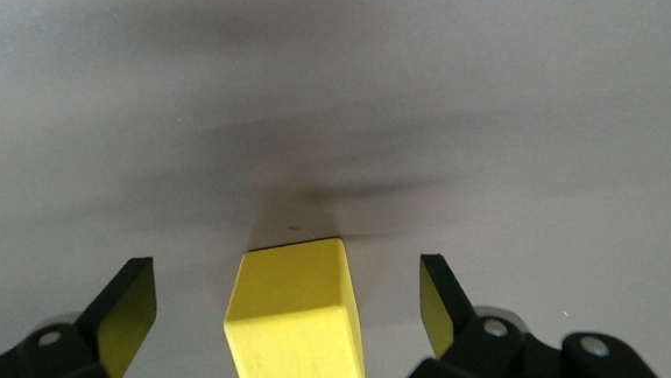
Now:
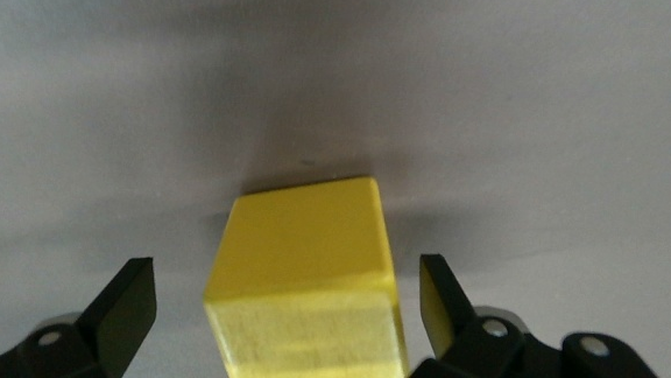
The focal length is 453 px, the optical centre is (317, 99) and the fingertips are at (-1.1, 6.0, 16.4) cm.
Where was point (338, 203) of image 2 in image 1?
[315, 258]
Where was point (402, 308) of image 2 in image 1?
[361, 334]
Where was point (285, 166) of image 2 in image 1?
[279, 231]
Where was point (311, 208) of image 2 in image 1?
[297, 261]
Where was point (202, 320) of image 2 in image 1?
[222, 342]
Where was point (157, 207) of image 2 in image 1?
[187, 260]
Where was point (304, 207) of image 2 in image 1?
[292, 260]
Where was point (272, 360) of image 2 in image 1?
[269, 367]
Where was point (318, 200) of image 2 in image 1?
[302, 255]
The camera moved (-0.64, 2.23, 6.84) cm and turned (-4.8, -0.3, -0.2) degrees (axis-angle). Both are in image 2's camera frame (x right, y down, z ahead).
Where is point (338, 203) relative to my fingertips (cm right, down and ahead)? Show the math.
Match in image 1: (315, 258)
Lens distortion: small
Without the rotation = (315, 258) rotated by (4.8, 0.3, 0.2) degrees = (317, 216)
Shift in x = 317 − 338 = -21 px
Pixels from centre = 317 − 317 = 0 px
Depth = (focal length × move right − pixels from centre × move ahead) / shift = (453 × (-0.64) − 0 × 6.84) / (-21) = (-289.92 − 0) / (-21) = -289.92 / (-21) = 13.8 cm
Right of the camera = (x − centre x) × depth / focal length = (338 − 317) × 13.8 / 453 = 0.6 cm
Down from the camera = (y − centre y) × depth / focal length = (203 − 99) × 13.8 / 453 = 3.2 cm
From the fingertips = (right, down, depth) − fingertips = (0.6, 3.2, 13.8) − (-1.1, 6.0, 16.4) = (1.7, -2.8, -2.6) cm
Would the fingertips close on that exact spot? no
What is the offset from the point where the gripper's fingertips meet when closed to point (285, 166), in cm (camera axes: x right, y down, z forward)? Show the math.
Match in image 1: (279, 231)
Lens distortion: small
Without the rotation = (279, 231) rotated by (4.8, 0.3, 0.2) degrees = (282, 191)
Shift in y = 191 − 166 = 25 px
Pixels from centre = 191 − 99 = 92 px
Depth = (focal length × move down − pixels from centre × move ahead) / shift = (453 × 2.23 − 92 × 6.84) / 25 = (1010.19 − 629.28) / 25 = 380.91 / 25 = 15.2 cm
Right of the camera = (x − centre x) × depth / focal length = (285 − 317) × 15.2 / 453 = -1.1 cm
Down from the camera = (y − centre y) × depth / focal length = (166 − 99) × 15.2 / 453 = 2.2 cm
From the fingertips = (right, down, depth) − fingertips = (-1.1, 2.2, 15.2) − (-1.1, 6.0, 16.4) = (0.0, -3.8, -1.2) cm
Would the fingertips close on that exact spot? no
